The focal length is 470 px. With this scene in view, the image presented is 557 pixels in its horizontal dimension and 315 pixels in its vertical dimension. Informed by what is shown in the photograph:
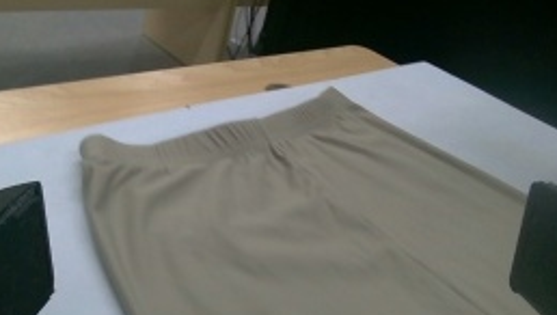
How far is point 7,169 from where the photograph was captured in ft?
0.874

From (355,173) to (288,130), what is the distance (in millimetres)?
64

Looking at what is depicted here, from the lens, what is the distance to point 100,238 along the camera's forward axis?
0.237m

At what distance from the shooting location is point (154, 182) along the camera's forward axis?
28.5cm

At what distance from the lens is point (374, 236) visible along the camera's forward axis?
0.306 m

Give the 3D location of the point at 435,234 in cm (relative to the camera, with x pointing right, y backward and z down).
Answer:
(10.6, -33.1, 5.3)

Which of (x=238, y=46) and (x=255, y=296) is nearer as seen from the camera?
(x=255, y=296)

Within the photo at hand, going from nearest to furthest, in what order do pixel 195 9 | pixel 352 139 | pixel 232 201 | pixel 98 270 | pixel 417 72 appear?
1. pixel 98 270
2. pixel 232 201
3. pixel 352 139
4. pixel 417 72
5. pixel 195 9

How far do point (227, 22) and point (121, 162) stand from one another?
1.764m

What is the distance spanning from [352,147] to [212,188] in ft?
0.470

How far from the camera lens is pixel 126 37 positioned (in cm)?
231.9

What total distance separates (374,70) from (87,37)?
6.358 ft

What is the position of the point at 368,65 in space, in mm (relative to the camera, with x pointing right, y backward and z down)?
(116, -647, -120)

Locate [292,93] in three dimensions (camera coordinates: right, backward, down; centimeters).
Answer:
(1.2, -47.0, -6.2)

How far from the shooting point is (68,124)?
0.357 meters

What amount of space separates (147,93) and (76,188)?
18.0 centimetres

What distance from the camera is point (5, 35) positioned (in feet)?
6.555

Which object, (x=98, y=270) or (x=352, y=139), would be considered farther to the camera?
(x=352, y=139)

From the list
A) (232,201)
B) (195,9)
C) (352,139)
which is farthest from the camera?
(195,9)

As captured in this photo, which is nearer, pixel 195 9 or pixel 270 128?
pixel 270 128

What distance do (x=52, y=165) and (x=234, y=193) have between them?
116mm

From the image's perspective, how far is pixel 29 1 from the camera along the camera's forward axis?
1393 mm

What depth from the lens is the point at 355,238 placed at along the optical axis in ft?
0.981
